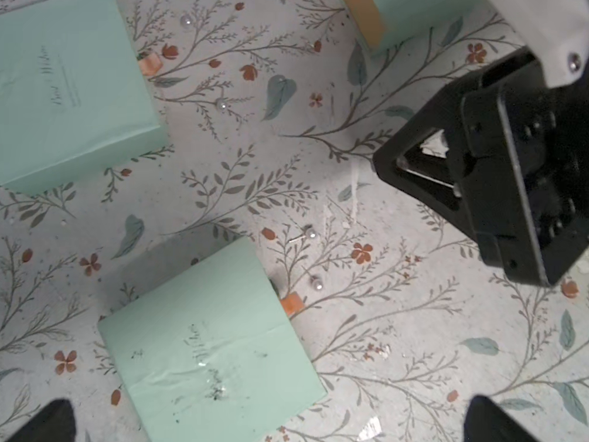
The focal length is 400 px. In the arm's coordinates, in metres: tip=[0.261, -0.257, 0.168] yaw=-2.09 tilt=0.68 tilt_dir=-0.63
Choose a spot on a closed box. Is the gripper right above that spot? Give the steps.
Closed box: pixel (208, 368)
Spot straight below the gripper: (247, 344)
Error right in the image ≈ -0.020 m
Error up in the image ≈ -0.011 m
Image right, in the arm's axes = (cos(yaw), sin(yaw)) = (cos(-2.09), sin(-2.09)) = (-0.496, -0.868)
Image up, in the arm's axes = (-sin(yaw), cos(yaw)) = (0.868, -0.496)
Move = error right × image right + error up × image up = -0.020 × (-0.496, -0.868) + (-0.011) × (0.868, -0.496) = (0.000, 0.023) m
Target = tip + move = (0.261, -0.257) + (0.000, 0.023) = (0.261, -0.234) m
Length of the move = √(0.000² + 0.023²) = 0.023 m
Lined up (within 0.02 m)? 0.023 ≥ 0.02, so no
